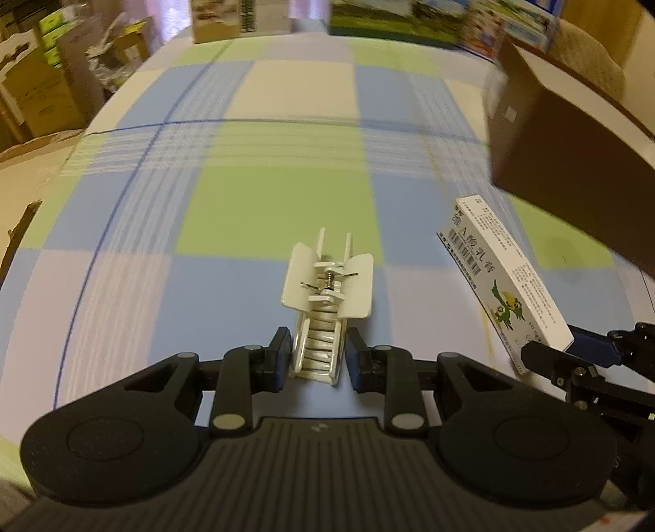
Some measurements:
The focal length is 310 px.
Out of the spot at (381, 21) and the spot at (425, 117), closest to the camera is the spot at (425, 117).
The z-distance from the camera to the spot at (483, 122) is 0.33 m.
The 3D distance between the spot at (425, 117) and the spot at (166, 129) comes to 0.30 m.
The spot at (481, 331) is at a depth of 0.18 m.
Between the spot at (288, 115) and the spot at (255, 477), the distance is 0.32 m.
